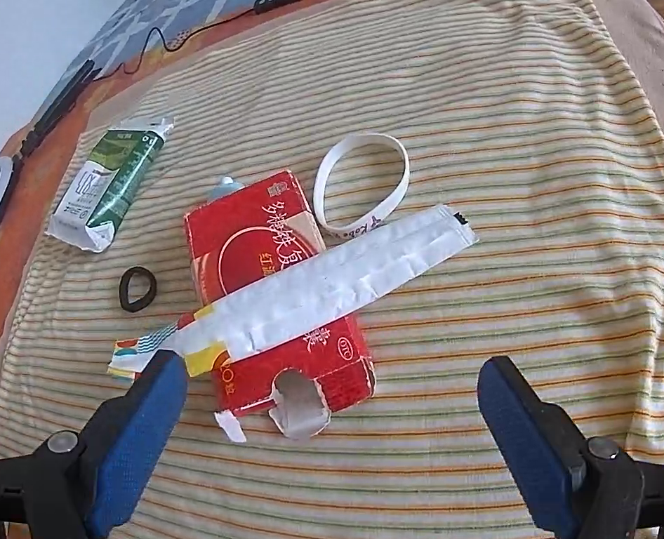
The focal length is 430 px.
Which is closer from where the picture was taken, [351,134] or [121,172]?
[351,134]

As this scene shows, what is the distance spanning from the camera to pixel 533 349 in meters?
0.188

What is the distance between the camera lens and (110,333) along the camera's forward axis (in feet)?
0.976

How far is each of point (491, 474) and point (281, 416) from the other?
110 millimetres

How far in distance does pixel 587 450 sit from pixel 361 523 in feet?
0.473

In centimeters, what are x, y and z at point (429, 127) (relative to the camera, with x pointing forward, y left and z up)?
(27.1, -6.5, 9.4)

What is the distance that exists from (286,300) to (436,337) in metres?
0.076

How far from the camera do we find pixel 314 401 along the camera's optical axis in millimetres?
213

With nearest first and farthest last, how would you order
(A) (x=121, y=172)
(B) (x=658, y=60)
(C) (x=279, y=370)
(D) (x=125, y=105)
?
(C) (x=279, y=370) < (B) (x=658, y=60) < (A) (x=121, y=172) < (D) (x=125, y=105)

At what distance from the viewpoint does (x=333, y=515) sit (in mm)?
188

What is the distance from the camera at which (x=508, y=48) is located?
0.279 meters

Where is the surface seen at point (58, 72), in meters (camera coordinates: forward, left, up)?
(0.920, 0.754, 0.526)

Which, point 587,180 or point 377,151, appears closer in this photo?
point 587,180

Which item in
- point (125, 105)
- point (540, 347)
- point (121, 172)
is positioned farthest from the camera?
point (125, 105)

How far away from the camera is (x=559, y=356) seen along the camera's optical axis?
0.181m

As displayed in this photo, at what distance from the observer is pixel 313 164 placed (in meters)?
0.293

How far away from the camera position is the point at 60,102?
0.617 m

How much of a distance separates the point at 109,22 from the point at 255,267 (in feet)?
4.048

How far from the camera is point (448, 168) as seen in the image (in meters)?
0.253

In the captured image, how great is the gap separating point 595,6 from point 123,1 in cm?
141.3

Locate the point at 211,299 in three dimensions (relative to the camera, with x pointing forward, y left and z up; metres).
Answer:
(0.239, 0.068, -0.018)

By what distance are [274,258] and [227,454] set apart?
0.115m
